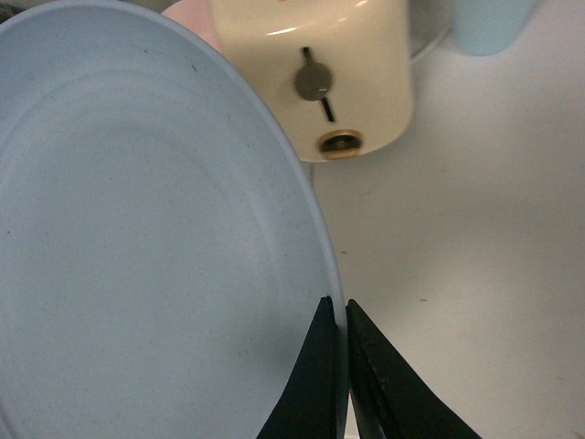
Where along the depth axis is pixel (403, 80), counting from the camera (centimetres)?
26.7 cm.
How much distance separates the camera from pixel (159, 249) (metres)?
0.134 m.
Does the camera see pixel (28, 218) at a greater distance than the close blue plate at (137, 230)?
Yep.
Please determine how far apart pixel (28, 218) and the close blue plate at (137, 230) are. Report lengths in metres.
0.064 m.
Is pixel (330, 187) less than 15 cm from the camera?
Nope.
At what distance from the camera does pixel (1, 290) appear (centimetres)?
16.8 cm.
